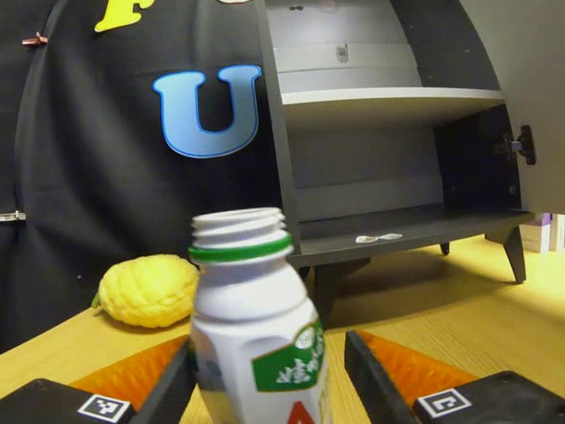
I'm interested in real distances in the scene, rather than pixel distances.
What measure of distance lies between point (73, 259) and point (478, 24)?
121.5 centimetres

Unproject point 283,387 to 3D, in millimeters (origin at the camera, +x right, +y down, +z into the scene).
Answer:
(2, 82, 103)

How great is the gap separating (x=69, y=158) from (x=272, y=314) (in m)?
0.941

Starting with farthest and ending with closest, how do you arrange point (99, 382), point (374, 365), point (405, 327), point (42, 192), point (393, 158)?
point (42, 192) → point (393, 158) → point (405, 327) → point (374, 365) → point (99, 382)

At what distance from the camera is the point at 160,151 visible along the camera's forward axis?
2.530 ft

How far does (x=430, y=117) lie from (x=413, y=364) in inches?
18.99

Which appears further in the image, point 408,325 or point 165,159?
point 165,159

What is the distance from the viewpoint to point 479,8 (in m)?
0.296

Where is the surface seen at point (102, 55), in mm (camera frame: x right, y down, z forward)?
(-589, -581, 720)

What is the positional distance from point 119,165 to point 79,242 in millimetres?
304

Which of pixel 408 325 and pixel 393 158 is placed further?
pixel 393 158

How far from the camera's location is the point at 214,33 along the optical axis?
30.35 inches

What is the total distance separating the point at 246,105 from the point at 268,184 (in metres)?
0.265

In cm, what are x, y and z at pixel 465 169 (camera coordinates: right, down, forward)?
(36.3, -8.9, 50.4)

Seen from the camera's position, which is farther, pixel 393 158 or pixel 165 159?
pixel 165 159

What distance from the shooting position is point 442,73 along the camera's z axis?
50.3cm

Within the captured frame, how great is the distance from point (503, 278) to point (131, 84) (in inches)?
43.11

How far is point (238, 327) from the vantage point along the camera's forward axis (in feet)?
0.341

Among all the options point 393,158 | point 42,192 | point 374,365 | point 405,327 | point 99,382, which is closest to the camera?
point 99,382

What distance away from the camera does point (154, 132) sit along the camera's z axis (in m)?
0.765

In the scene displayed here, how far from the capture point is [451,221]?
39.8 cm

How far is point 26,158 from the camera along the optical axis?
2.259 feet

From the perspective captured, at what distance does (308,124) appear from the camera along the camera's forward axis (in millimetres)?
450
